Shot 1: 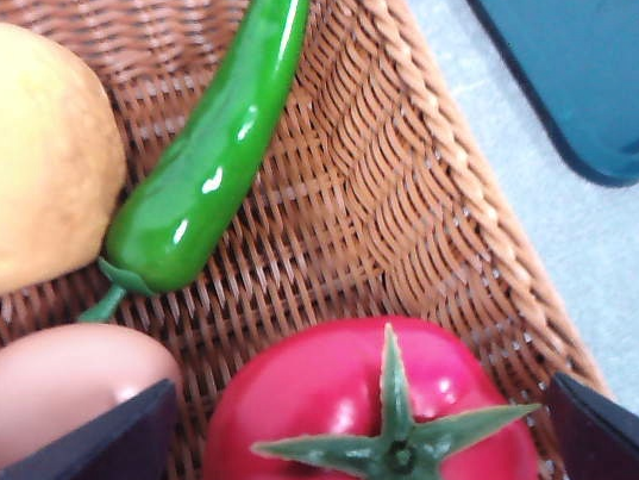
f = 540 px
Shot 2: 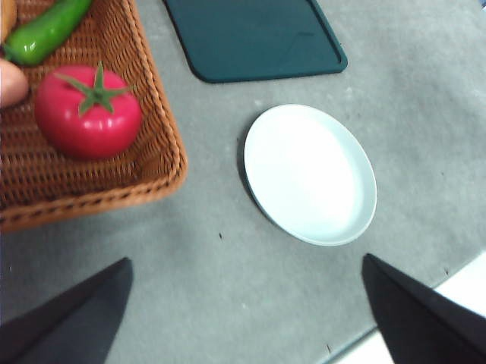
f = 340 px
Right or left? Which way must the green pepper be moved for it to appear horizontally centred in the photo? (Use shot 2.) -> right
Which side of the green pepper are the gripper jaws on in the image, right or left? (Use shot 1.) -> right
